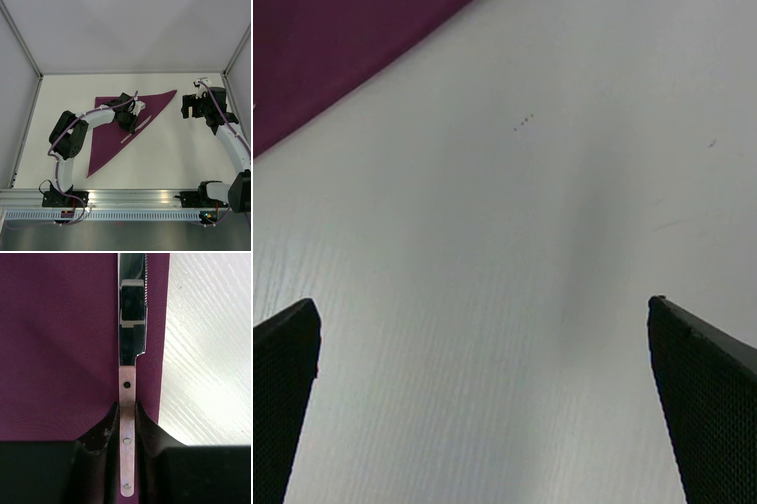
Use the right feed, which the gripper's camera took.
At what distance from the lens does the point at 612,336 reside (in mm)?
318

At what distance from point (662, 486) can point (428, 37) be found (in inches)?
10.87

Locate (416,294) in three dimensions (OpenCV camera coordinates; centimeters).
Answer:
(-4.8, 2.3, 31.8)

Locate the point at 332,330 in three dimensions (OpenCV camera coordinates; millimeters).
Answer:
(-94, 43, 317)

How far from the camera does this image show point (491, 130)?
323 millimetres

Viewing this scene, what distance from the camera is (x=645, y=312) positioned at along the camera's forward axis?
31.8 centimetres

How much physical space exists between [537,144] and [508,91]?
34 millimetres

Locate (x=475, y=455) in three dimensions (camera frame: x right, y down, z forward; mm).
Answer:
(-16, 108, 314)

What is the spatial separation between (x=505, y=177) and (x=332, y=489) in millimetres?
192

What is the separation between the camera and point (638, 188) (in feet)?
1.057

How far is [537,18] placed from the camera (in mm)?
326

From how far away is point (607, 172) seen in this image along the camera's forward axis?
12.69 inches

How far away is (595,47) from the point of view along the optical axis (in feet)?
1.069

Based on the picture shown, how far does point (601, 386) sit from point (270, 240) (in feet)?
0.648

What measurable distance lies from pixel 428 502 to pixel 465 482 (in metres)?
0.022

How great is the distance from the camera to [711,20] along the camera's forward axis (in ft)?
1.074

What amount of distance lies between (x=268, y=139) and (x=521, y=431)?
0.213m

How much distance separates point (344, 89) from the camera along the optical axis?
0.321m
